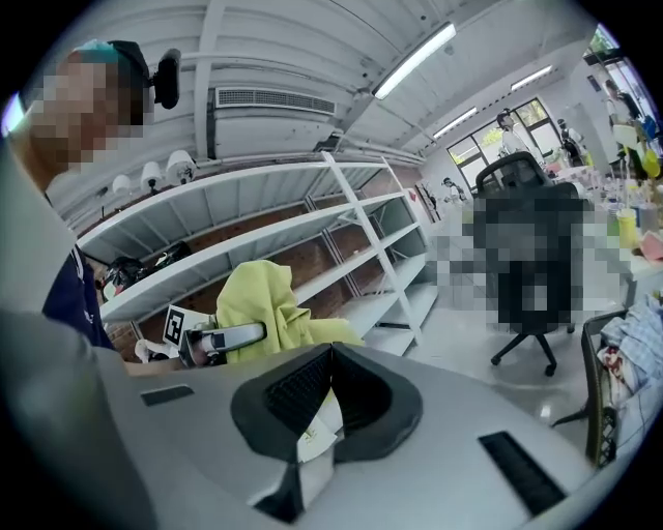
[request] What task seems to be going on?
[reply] A person seems to be handling a yellow-green cloth with a hand-held gripper.
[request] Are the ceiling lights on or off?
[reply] On
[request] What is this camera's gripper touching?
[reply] Possibly a small pale item between its jaws
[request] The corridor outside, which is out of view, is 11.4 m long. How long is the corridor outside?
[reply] 11.4 m
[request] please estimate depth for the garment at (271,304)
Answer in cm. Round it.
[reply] 22 centimeters
